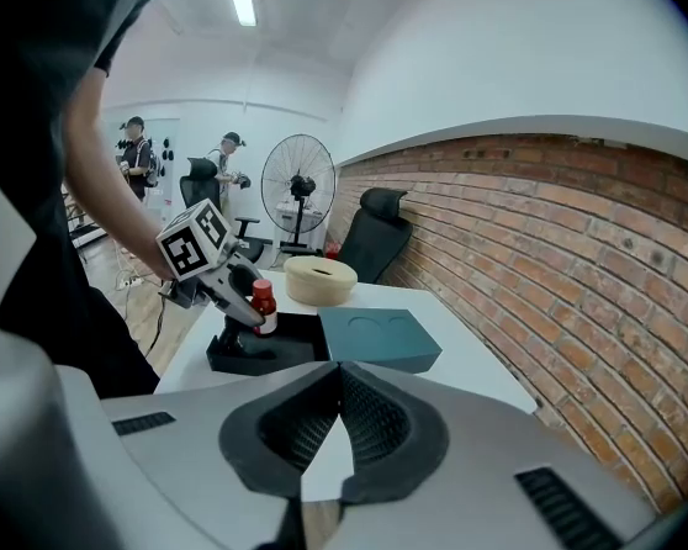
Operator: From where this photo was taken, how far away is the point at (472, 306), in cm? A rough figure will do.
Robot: 61 cm
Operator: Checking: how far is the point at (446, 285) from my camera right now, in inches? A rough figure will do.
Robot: 29 in
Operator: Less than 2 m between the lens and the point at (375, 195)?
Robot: yes
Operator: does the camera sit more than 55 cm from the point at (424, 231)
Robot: yes
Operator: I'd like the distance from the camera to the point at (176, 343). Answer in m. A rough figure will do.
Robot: 0.98 m
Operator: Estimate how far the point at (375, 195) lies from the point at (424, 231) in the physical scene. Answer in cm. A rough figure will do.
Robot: 37 cm
